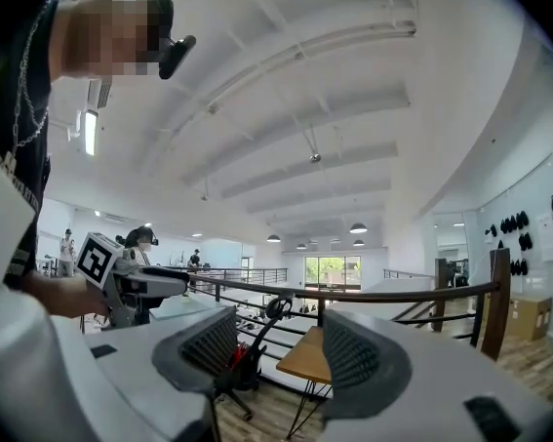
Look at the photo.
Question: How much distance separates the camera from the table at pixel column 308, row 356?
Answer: 0.60 m.

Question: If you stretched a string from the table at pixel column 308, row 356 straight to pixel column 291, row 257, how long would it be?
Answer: 6.08 m.

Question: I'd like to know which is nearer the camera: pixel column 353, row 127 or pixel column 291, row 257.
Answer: Pixel column 353, row 127.

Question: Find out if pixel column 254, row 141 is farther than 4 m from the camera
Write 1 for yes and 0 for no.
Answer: 0

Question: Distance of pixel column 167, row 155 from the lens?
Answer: 2.87 m.

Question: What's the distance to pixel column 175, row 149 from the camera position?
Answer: 2.78 m.

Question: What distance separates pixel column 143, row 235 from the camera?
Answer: 1.16 m.

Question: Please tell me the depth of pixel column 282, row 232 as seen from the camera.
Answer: 6.73 m.

